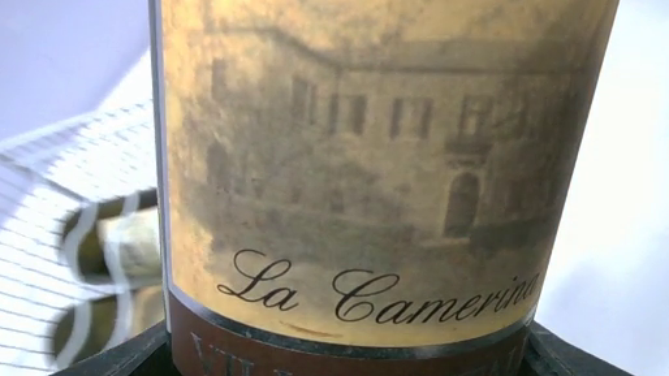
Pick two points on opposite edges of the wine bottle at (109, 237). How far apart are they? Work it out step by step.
Real span ≈ 7.0 cm
Edge pixels: (107, 200), (112, 282)
Span in the image = sqrt((112 - 107)^2 + (282 - 200)^2) = 82 px
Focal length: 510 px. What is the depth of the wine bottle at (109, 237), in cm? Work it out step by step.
Distance from the camera = focal length * real span / span in the image = 510 * 7.0 / 82 = 43.5 cm
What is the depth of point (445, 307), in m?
0.071
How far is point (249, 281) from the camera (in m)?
0.069
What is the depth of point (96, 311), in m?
0.399
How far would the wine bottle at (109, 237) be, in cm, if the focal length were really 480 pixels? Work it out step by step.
Distance from the camera = focal length * real span / span in the image = 480 * 7.0 / 82 = 41.0 cm
